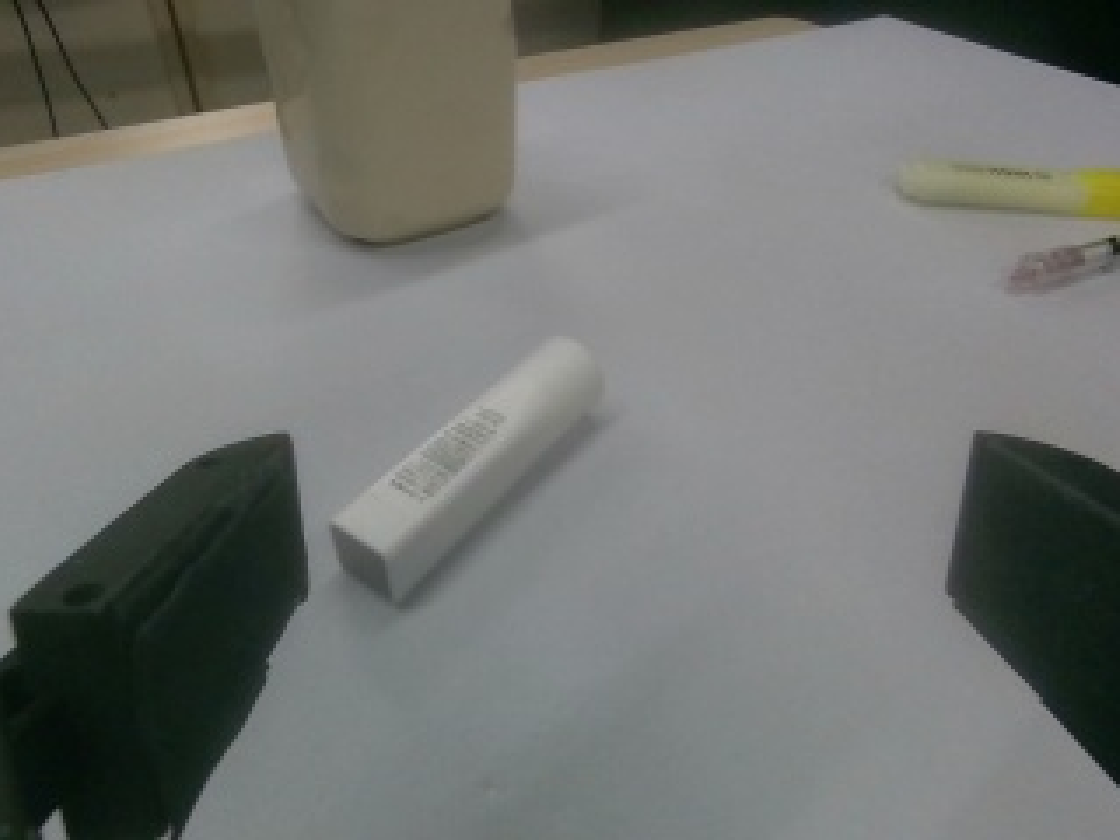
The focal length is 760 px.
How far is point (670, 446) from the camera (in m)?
0.23
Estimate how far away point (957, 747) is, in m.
0.16
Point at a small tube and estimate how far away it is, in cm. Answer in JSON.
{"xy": [425, 502], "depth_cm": 18.3}
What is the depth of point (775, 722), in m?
0.17
